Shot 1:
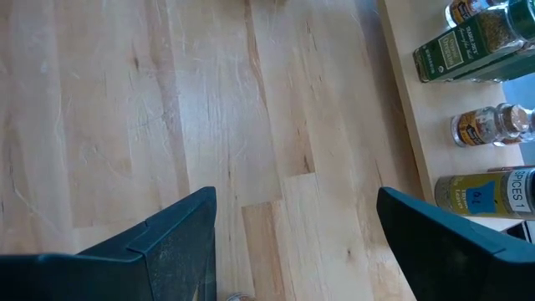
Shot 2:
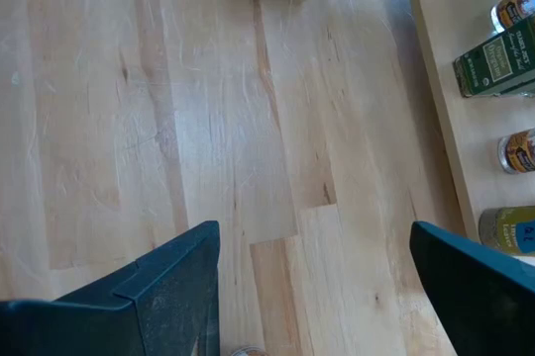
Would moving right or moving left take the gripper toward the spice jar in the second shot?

Right

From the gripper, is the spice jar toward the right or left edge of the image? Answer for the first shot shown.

Right

